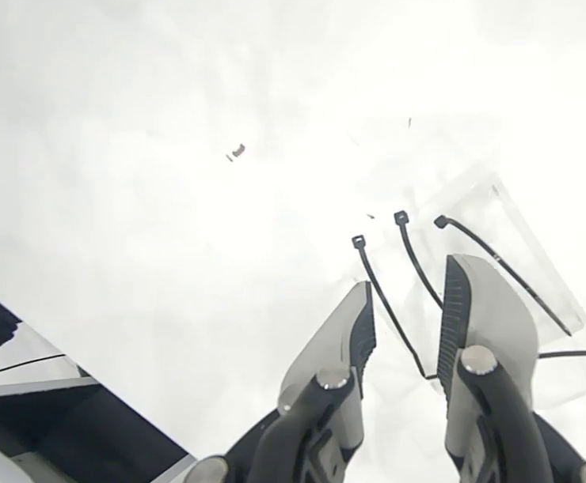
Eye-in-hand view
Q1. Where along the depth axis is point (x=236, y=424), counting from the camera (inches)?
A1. Roughly 9.8 inches.

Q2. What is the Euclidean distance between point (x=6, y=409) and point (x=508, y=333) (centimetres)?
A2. Roughly 59.5 centimetres.

